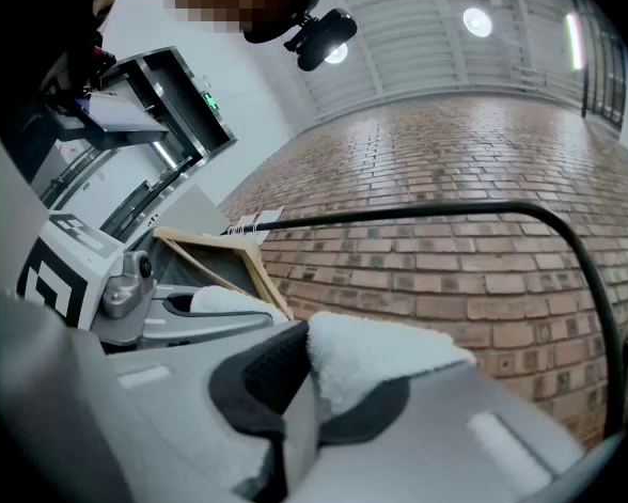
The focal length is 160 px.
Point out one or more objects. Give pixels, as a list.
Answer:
- cloth (379, 359)
- rail (420, 211)

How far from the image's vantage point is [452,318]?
311 mm

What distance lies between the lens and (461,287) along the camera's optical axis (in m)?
0.337

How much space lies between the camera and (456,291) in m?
0.342

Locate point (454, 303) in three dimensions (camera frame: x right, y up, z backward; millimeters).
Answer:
(357, -139, -327)

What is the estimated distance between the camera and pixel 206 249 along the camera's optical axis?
1.481 feet

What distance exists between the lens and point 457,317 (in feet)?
1.000

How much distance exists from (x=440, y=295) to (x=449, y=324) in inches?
3.11

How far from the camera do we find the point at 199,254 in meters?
0.430

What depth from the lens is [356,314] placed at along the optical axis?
17.16 inches

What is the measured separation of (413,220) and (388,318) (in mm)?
376

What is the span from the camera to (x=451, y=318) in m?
0.312

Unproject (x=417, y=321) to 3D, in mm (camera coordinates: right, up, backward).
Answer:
(257, -180, -350)

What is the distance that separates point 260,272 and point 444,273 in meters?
0.563
